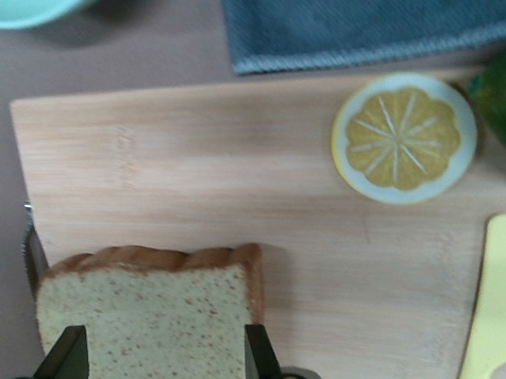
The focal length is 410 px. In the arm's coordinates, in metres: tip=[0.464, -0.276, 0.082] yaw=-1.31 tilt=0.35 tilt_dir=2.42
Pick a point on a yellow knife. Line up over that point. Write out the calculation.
Yellow knife: at (489, 328)
Where the gripper would land: (202, 273)
Gap right in the picture ≈ 0.140 m
Gap up in the picture ≈ -0.019 m
Picture right, in the arm's axes = (cos(yaw), sin(yaw)) = (cos(-1.31), sin(-1.31)) = (0.258, -0.966)
Picture up, in the arm's axes = (-sin(yaw), cos(yaw)) = (0.966, 0.258)
Move = gap right · picture right + gap up · picture up = 0.140 · (0.258, -0.966) + (-0.019) · (0.966, 0.258) = (0.018, -0.140) m
Goal = tip + move = (0.464, -0.276) + (0.018, -0.140) = (0.482, -0.416) m
Length of the move = √(0.018² + (-0.140)²) = 0.141 m
Already lined up (within 0.02 m)? 0.141 ≥ 0.02, so no
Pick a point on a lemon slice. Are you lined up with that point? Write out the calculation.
Lemon slice: at (401, 137)
Where the gripper would land: (202, 273)
Gap right in the picture ≈ 0.088 m
Gap up in the picture ≈ 0.073 m
Picture right, in the arm's axes = (cos(yaw), sin(yaw)) = (cos(-1.31), sin(-1.31)) = (0.258, -0.966)
Picture up, in the arm's axes = (-sin(yaw), cos(yaw)) = (0.966, 0.258)
Move = gap right · picture right + gap up · picture up = 0.088 · (0.258, -0.966) + 0.073 · (0.966, 0.258) = (0.093, -0.066) m
Goal = tip + move = (0.464, -0.276) + (0.093, -0.066) = (0.557, -0.342) m
Length of the move = √(0.093² + (-0.066)²) = 0.114 m
Lined up (within 0.02 m)? 0.114 ≥ 0.02, so no
